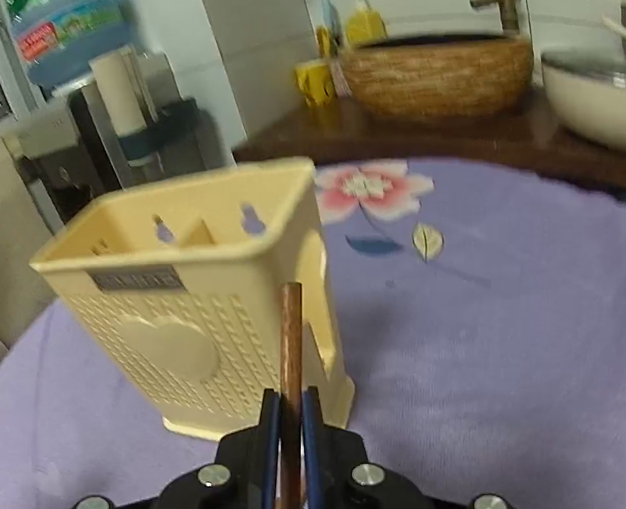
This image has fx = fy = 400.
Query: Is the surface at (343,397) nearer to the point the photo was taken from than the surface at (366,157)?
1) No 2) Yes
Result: 2) Yes
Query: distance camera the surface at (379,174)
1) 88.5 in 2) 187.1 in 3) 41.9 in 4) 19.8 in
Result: 4) 19.8 in
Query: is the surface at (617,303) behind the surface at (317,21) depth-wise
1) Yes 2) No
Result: 2) No
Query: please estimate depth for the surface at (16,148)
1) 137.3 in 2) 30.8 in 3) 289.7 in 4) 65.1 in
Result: 2) 30.8 in
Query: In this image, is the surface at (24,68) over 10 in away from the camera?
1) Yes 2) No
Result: 1) Yes
